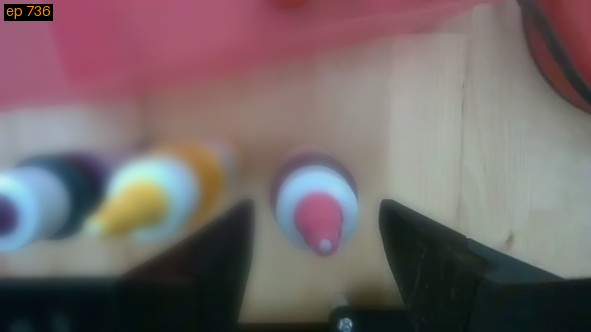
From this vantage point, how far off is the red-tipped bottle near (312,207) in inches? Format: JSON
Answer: {"value_in": 3.4}
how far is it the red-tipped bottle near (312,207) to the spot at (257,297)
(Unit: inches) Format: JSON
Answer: {"value_in": 5.7}
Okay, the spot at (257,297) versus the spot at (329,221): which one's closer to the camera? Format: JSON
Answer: {"value": "spot at (329,221)"}
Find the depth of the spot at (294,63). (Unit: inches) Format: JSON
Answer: {"value_in": 7.1}
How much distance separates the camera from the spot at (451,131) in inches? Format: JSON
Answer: {"value_in": 7.3}
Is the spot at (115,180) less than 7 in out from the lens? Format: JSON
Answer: {"value": true}
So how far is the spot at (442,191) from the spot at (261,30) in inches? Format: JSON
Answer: {"value_in": 5.9}
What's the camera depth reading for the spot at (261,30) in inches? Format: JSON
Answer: {"value_in": 7.0}
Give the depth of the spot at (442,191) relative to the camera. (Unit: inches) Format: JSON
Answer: {"value_in": 7.5}
